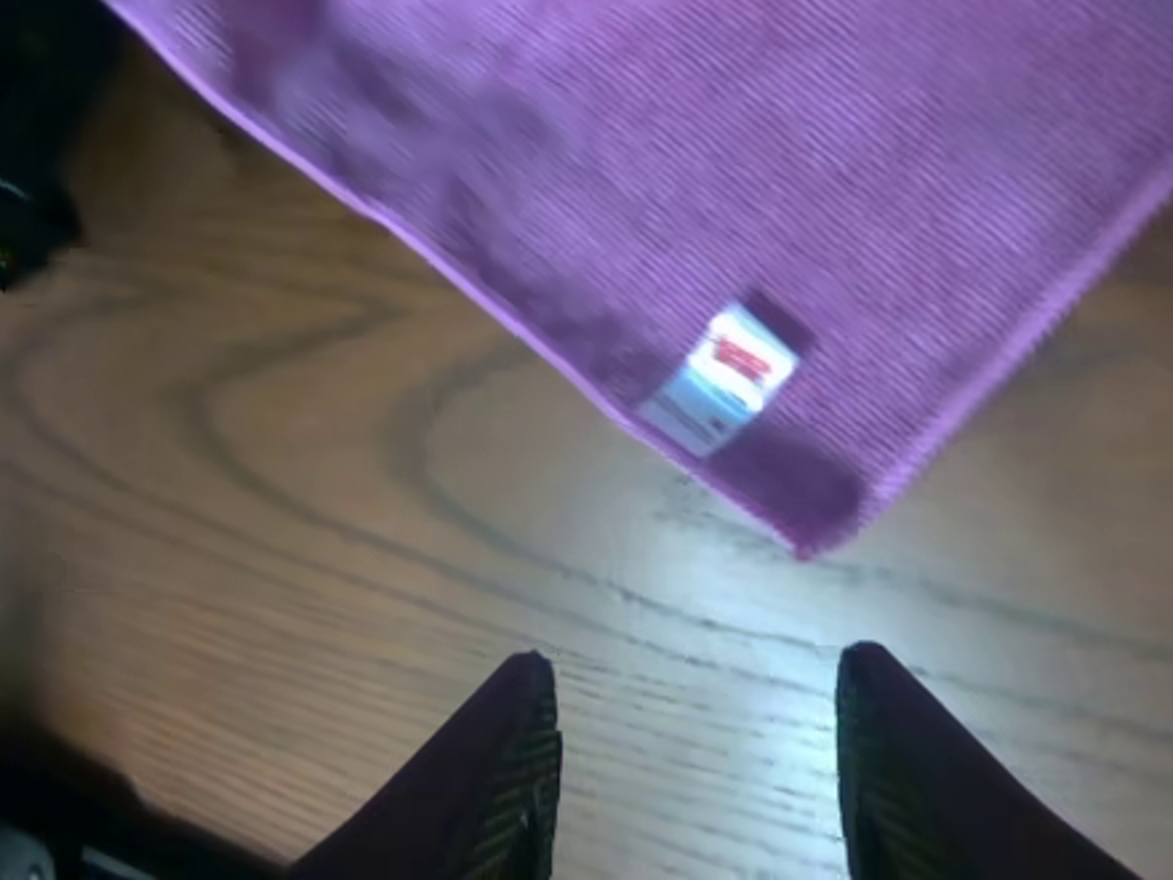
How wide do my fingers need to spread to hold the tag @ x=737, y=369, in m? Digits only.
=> 0.021
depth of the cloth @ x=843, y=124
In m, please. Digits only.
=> 0.194
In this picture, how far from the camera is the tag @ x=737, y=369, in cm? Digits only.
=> 20.9
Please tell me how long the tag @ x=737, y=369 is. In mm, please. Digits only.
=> 35
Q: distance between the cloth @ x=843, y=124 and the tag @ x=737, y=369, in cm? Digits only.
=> 6.1
